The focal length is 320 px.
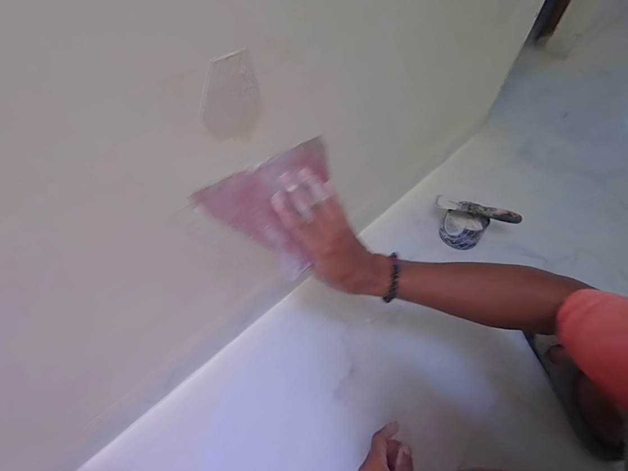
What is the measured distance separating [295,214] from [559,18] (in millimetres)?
1822

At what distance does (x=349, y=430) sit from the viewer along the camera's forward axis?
1.913ft

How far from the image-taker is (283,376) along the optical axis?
61.8cm

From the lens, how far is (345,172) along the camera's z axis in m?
0.870

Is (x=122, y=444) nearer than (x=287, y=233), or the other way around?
(x=287, y=233)

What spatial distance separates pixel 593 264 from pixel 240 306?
85.9 centimetres

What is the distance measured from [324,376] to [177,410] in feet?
0.895

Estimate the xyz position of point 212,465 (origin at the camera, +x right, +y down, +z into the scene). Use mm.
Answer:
(-172, 391, 546)

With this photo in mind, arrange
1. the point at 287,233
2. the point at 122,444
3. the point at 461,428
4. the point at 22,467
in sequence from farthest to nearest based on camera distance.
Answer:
the point at 461,428 → the point at 122,444 → the point at 22,467 → the point at 287,233

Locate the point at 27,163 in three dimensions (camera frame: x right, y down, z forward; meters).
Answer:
(-0.423, -0.106, 0.474)

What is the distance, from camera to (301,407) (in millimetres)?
597

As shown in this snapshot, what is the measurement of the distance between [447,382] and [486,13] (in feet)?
2.780

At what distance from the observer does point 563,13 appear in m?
1.453

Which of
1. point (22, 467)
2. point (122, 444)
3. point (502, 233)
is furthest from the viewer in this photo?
point (502, 233)

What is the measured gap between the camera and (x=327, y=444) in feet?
1.854

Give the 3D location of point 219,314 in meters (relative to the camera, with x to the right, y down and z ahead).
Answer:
(-0.185, 0.155, 0.633)

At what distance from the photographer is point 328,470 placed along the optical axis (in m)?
0.542

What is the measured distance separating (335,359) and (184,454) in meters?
0.309

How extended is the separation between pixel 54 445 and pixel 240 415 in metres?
0.278

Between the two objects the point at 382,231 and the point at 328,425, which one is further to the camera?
the point at 382,231

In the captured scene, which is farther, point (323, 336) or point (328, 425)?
point (323, 336)

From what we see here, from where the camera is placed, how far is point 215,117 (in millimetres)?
347

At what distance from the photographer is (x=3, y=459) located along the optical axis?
1.445ft
